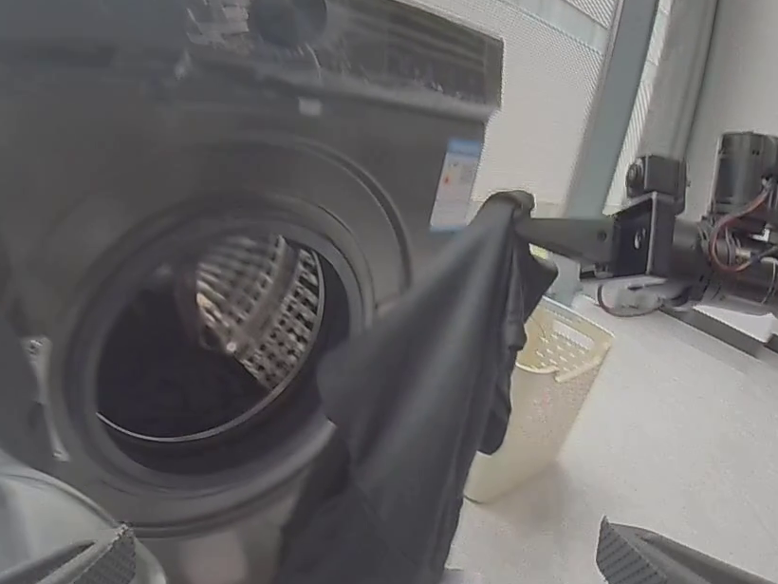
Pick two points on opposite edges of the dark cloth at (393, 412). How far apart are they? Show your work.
Real size ≈ 12.9 cm
Endpoints: (317, 381), (486, 451)
Size in the image = √((486 − 317)² + (451 − 381)²) = 183 px
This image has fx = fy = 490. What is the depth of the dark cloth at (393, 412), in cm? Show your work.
Depth = focal length × real size ÷ size in the image = 490 × 12.9 ÷ 183 = 34.5 cm
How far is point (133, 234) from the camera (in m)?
0.363
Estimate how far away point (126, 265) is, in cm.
37.0
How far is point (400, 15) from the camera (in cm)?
42.5
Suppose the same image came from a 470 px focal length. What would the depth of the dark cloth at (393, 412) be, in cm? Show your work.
Depth = focal length × real size ÷ size in the image = 470 × 12.9 ÷ 183 = 33.1 cm
